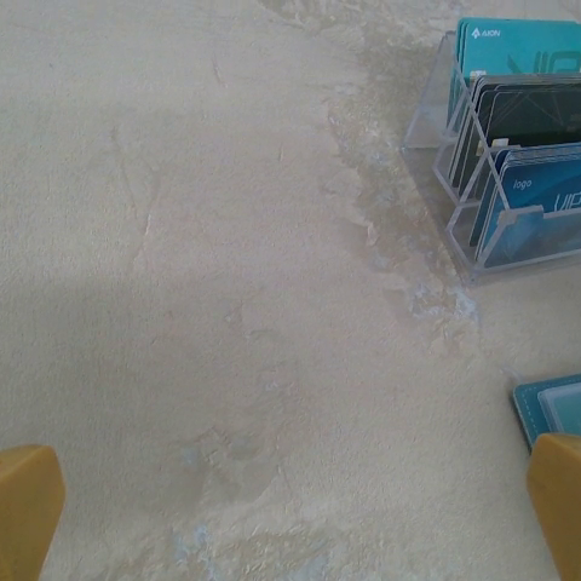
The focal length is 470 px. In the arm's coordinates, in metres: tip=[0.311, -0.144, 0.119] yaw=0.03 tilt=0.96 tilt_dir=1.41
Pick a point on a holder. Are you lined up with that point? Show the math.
Holder: at (534, 239)
Where the gripper would land if it went straight down: (216, 494)
Gap right in the picture ~ 0.155 m
Gap up in the picture ~ 0.126 m
Picture right, in the arm's axes = (cos(yaw), sin(yaw)) = (cos(0.03), sin(0.03)) = (1.000, 0.030)
Picture up, in the arm's axes = (-sin(yaw), cos(yaw)) = (-0.030, 1.000)
Move = gap right * picture right + gap up * picture up = 0.155 * (1.000, 0.030) + 0.126 * (-0.030, 1.000) = (0.151, 0.131) m
Target = tip + move = (0.311, -0.144) + (0.151, 0.131) = (0.462, -0.013) m
Distance to move = sqrt(0.151**2 + 0.131**2) = 0.200 m
Lined up (within 0.02 m)? 0.200 >= 0.02, so no
